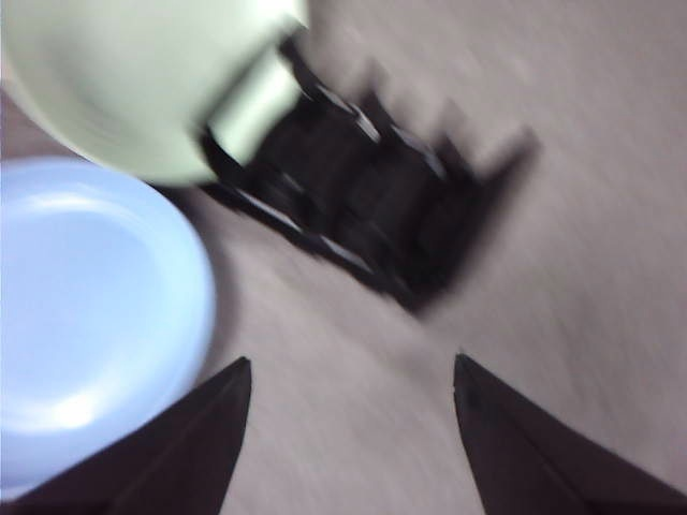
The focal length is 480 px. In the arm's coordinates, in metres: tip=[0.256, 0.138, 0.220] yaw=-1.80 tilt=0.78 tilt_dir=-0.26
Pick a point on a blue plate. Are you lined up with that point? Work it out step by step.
Blue plate: at (87, 311)
Where the gripper would land, going straight down: (337, 426)
Error right in the picture: about -0.158 m
Error up in the picture: about 0.065 m
Picture right, in the arm's axes = (cos(yaw), sin(yaw)) = (cos(-1.80), sin(-1.80)) = (-0.227, -0.974)
Picture up, in the arm's axes = (-sin(yaw), cos(yaw)) = (0.974, -0.227)
Move = error right * picture right + error up * picture up = -0.158 * (-0.227, -0.974) + 0.065 * (0.974, -0.227) = (0.099, 0.139) m
Goal = tip + move = (0.256, 0.138) + (0.099, 0.139) = (0.355, 0.277) m
Length of the move = sqrt(0.099^2 + 0.139^2) = 0.171 m
Lined up (within 0.02 m)? 0.171 >= 0.02, so no
